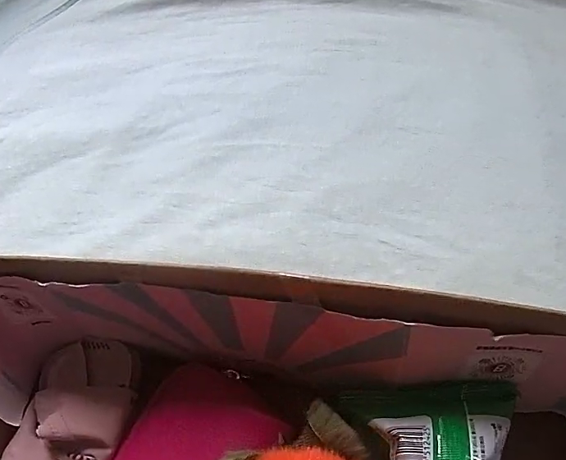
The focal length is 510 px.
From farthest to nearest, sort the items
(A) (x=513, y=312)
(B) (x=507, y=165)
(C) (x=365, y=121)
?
(C) (x=365, y=121), (B) (x=507, y=165), (A) (x=513, y=312)

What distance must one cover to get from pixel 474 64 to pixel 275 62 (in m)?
0.15

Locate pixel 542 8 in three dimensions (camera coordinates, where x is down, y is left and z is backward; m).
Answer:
(-0.216, -0.228, -0.383)

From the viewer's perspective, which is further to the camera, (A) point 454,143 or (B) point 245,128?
(B) point 245,128

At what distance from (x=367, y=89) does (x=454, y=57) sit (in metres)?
0.08

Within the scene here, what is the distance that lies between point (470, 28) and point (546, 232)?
202 mm

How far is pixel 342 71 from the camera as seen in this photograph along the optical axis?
0.36 meters

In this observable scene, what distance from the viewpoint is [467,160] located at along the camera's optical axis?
0.989 feet

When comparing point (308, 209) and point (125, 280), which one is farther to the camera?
point (308, 209)

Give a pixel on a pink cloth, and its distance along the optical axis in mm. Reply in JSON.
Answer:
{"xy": [70, 425], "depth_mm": 209}

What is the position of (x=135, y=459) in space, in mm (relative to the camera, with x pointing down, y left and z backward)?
(97, 64, -194)

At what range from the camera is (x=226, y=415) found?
0.20 meters

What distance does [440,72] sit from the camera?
0.35m

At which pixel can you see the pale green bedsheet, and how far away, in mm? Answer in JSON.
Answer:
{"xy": [266, 113], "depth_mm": 349}

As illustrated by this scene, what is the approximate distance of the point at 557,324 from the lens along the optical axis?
0.15 metres

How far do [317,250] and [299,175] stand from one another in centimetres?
5.7

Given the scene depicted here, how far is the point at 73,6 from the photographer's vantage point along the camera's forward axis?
0.50m

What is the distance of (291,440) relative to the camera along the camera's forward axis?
19.3 cm

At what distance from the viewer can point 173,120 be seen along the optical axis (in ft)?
1.19
